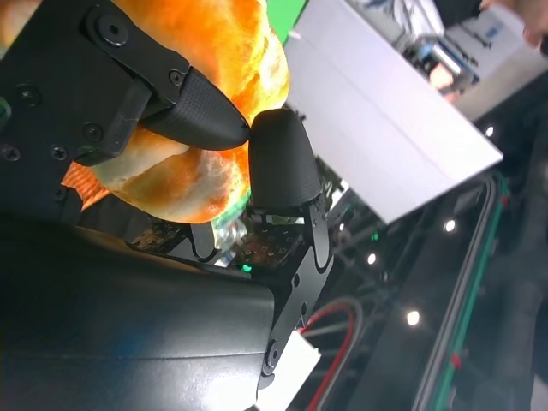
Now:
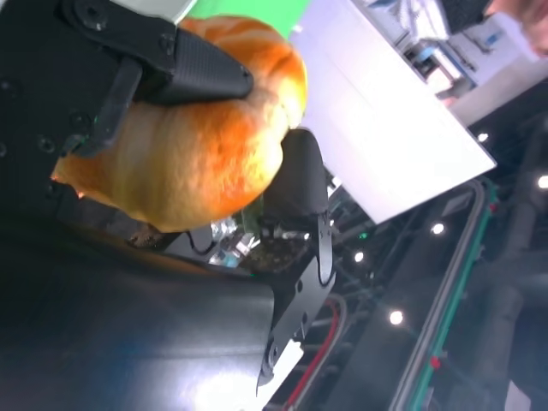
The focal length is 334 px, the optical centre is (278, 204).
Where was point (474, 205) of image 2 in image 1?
[486, 199]
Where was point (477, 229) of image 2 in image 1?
[490, 223]
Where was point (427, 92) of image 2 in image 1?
[430, 89]
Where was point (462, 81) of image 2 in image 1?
[464, 76]
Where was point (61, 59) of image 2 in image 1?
on the gripper
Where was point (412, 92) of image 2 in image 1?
[414, 89]
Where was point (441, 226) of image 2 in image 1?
[453, 223]
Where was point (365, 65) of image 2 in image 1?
[365, 66]
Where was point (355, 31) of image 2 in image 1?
[353, 33]
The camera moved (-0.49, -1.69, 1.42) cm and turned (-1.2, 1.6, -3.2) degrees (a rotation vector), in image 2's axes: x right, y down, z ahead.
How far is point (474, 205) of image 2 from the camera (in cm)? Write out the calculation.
Match in image 1: (486, 199)
Lens distortion: small
Without the rotation = (486, 199) rotated by (1.2, -1.6, 3.2) degrees = (473, 203)
Disparity in y = 203 − 205 = -2 px, too small to triangulate
Estimated depth ≈ 404.8 cm
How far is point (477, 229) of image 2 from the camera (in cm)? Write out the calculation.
Match in image 1: (490, 223)
Lens distortion: small
Without the rotation = (490, 223) rotated by (1.2, -1.6, 3.2) degrees = (476, 227)
Disparity in y = 227 − 229 = -2 px, too small to triangulate
Estimated depth ≈ 371.0 cm
